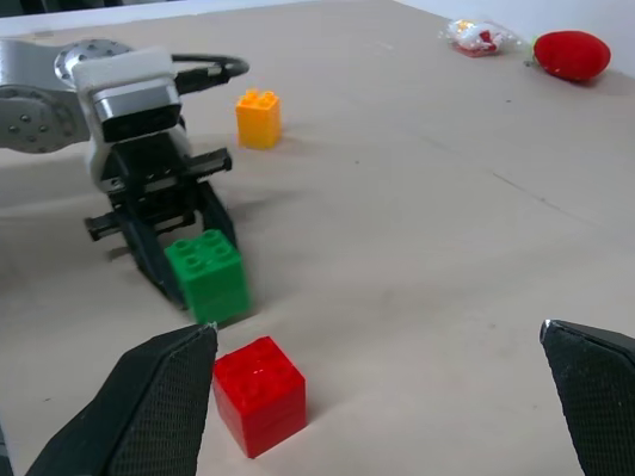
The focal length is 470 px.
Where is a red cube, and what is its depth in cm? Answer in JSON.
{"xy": [260, 394], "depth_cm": 19.2}
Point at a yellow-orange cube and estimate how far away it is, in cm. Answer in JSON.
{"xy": [258, 110], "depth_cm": 39.1}
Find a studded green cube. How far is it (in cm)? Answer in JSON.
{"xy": [207, 265], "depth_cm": 24.3}
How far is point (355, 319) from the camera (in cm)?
26.4
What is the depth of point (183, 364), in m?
0.08
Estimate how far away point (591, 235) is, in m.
0.34
